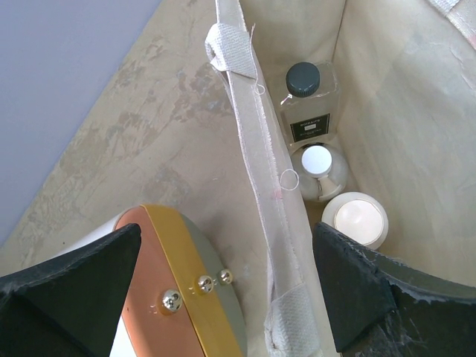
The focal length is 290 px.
A gripper closing on the white cap near x=316, y=167 needs an opening of about 1.2 inches.
Measured point to point, the tan cap near x=359, y=219 and the black cap near x=303, y=77 are 6.2 inches apart.
The distance between the lens and the tan cap near x=359, y=219 is 11.4 inches.
